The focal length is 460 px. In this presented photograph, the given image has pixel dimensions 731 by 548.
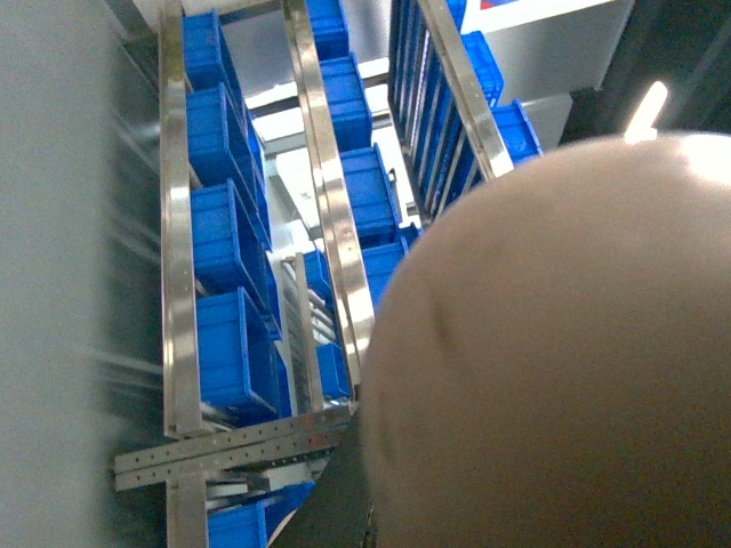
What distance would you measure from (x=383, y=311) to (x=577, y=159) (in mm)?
37

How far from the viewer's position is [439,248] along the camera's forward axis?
7.0 cm

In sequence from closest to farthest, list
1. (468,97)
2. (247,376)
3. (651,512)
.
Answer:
1. (651,512)
2. (247,376)
3. (468,97)

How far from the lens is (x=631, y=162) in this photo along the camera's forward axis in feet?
0.20

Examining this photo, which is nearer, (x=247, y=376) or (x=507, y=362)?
(x=507, y=362)

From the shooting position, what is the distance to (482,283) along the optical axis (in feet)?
0.20

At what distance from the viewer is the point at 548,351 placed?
0.180 ft

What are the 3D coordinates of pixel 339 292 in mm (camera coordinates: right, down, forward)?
(-115, 25, 1439)

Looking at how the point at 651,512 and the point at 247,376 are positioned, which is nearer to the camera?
the point at 651,512

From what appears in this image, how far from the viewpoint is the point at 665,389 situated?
50mm

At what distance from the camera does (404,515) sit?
2.53 inches

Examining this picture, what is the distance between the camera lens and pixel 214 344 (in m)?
1.47

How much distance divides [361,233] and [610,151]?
1.52 meters

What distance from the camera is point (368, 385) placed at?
7.6cm

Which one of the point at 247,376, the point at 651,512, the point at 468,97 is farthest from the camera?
the point at 468,97

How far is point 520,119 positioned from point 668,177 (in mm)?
1824

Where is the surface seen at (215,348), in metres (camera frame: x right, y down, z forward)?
(-0.511, 0.203, 1.460)

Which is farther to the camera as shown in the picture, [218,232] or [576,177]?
[218,232]

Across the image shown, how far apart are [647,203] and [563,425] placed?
29 mm

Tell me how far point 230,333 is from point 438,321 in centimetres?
150.3

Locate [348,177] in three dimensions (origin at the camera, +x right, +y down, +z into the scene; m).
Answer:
(-0.100, -0.388, 1.664)

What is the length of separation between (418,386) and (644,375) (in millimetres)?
28

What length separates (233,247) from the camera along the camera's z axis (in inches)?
62.76
